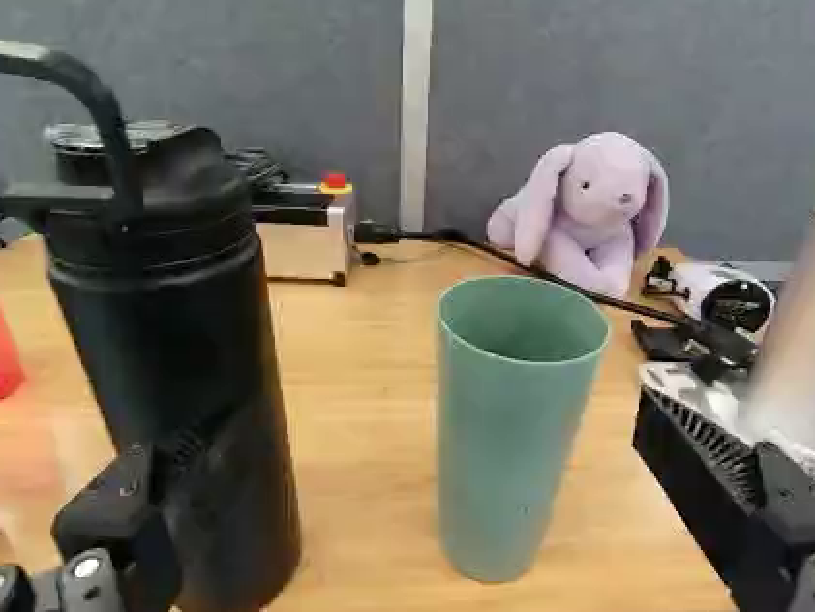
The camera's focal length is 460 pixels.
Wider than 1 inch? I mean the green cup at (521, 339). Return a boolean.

true

